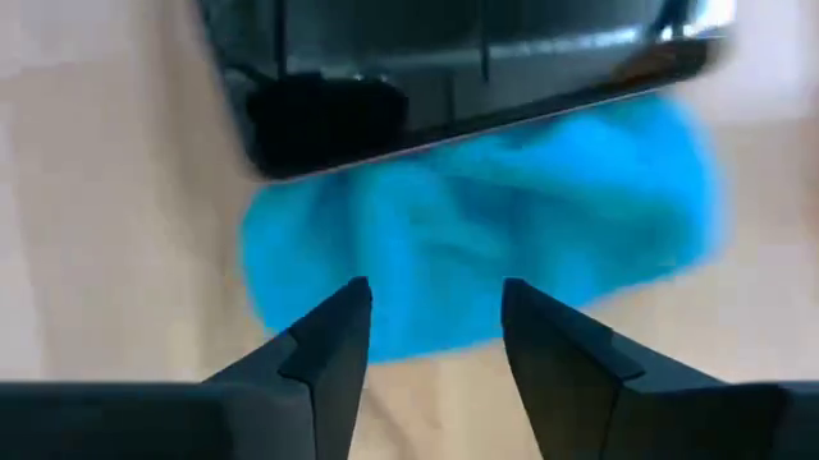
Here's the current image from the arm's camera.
**Question:** Can you say whether moving the gripper left would take it away from the microfiber cloth @ [564, 203]? Yes or no?
**Answer:** Yes

**Question:** Taking the black phone as the fixed target, in which direction, right or left, must the microfiber cloth @ [564, 203] travel within the frame?
**Answer:** Left

**Question:** As seen in the frame, should the black phone be carried up or down to reach the microfiber cloth @ [564, 203]?
**Answer:** Down

**Question:** Picture the gripper moving 0.097 meters forward the way it points: would its fingertips end up past the black phone? Yes or no?
**Answer:** Yes

**Question:** Moving 0.09 meters along the pointing direction, do the gripper's fingertips undershoot the microfiber cloth @ [564, 203]? Yes or no?
**Answer:** No

